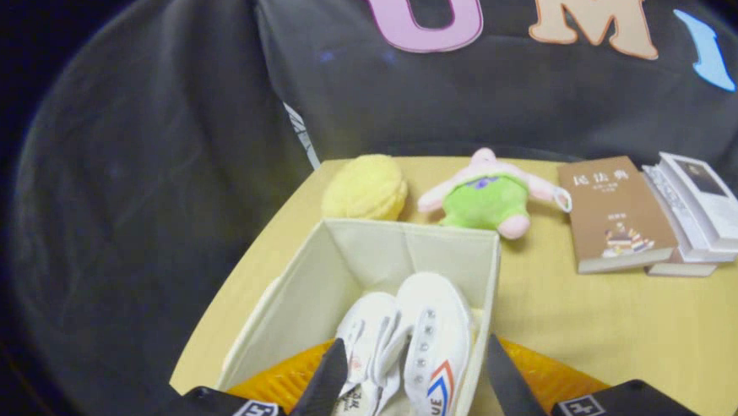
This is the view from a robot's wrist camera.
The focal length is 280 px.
- From where this photo was taken, how far away is pixel column 593, row 243, in centimeters?
- Approx. 30.1 centimeters
- Between pixel column 456, row 204 and pixel column 425, row 63, which is nearer the lens?
- Pixel column 456, row 204
- Find a yellow plush ball and give the pixel.
- column 365, row 188
- Point to the cream fabric storage box, then give the depth in centimeters.
- column 313, row 279, 29.9 centimeters
- Compare pixel column 234, row 185 with the brown book at column 615, row 214: which one is closer to the camera?
- The brown book at column 615, row 214
